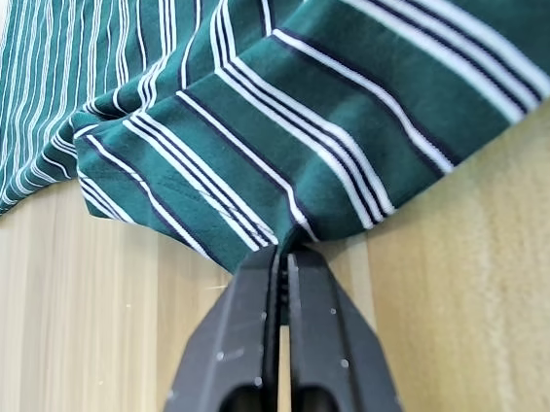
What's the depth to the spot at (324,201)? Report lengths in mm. The depth is 92 millimeters.
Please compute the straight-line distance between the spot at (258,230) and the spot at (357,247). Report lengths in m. Looks like 0.035 meters.
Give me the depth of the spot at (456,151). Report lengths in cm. Roughly 8.3 centimeters.
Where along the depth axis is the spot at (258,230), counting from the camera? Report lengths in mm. 107 millimeters from the camera.
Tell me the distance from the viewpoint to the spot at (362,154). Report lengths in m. About 0.089 meters from the camera.
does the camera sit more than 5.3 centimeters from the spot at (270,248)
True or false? true
